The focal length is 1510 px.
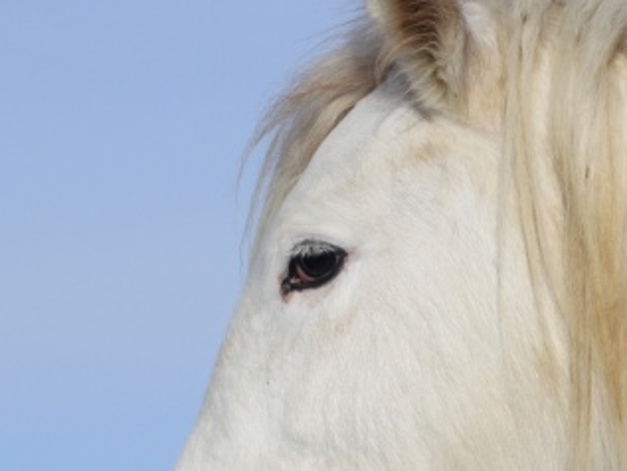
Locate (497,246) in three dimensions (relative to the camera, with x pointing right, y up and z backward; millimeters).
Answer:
(240, -14, -1965)

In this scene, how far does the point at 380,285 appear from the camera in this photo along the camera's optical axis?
201 cm

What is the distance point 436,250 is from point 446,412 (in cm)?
22

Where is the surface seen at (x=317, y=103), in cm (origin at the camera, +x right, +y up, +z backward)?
(1, 20, -238)

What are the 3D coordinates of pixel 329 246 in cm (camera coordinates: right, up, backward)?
(2, -2, -206)

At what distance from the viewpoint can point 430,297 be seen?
197cm

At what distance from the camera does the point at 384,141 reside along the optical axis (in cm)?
212

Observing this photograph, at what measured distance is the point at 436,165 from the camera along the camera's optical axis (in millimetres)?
2065

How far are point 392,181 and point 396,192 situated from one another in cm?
2

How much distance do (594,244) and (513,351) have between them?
0.56ft

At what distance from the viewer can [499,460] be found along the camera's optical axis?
6.35ft

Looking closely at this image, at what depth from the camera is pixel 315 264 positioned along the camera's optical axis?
6.81ft

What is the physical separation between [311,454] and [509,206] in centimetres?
42

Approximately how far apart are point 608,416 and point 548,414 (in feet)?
0.25

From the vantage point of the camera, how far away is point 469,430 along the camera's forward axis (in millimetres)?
1938

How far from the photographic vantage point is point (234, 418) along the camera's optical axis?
2.10 m

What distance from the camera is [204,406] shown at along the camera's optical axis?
2.19 metres

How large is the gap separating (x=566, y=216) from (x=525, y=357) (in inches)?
7.3
